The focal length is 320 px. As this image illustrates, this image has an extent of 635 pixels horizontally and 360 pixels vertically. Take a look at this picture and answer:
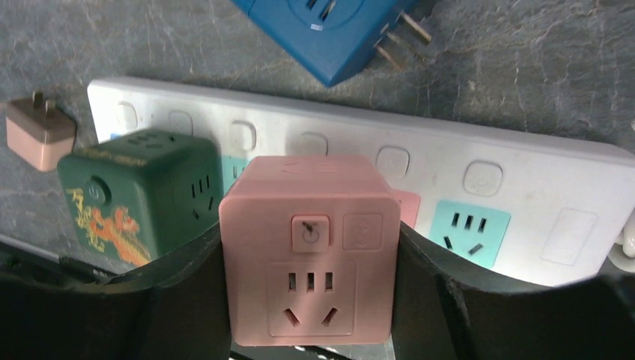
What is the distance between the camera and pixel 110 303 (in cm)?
5.0

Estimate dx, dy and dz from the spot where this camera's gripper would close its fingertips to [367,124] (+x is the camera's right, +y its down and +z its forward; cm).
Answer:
(2.7, -4.4, 0.9)

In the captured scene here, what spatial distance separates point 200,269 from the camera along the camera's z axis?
0.286 ft

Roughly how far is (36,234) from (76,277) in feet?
0.213

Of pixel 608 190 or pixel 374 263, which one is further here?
pixel 608 190

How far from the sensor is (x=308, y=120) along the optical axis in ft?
0.546

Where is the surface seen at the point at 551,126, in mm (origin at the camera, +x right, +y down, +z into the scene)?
(117, -27, 159)

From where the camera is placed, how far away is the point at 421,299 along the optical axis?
0.296ft

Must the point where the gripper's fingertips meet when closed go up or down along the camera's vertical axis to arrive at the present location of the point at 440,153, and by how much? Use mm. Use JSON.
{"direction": "up", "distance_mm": 30}

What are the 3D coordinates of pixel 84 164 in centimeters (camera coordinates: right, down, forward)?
(-10.7, -0.8, 14.9)

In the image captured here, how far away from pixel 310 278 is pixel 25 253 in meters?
0.419

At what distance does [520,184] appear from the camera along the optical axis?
0.145 meters

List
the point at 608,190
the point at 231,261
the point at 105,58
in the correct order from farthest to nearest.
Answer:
the point at 105,58 > the point at 608,190 > the point at 231,261

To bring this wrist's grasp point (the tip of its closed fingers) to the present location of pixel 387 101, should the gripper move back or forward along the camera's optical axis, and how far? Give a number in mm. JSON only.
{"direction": "forward", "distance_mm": 30}

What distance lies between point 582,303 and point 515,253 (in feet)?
0.443

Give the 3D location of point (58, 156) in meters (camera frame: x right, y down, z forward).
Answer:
(-0.212, -0.020, 0.263)

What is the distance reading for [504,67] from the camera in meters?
0.156

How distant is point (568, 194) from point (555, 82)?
5.4 centimetres

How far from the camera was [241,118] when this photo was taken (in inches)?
7.01

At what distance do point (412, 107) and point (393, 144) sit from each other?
0.033 m

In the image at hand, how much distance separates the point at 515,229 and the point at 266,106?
138mm

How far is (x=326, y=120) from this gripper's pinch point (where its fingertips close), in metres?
0.050

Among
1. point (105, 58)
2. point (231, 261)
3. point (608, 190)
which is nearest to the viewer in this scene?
point (231, 261)

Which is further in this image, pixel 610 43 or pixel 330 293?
pixel 610 43

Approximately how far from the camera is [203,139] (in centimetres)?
18.3

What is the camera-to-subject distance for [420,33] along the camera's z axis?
14.0 centimetres
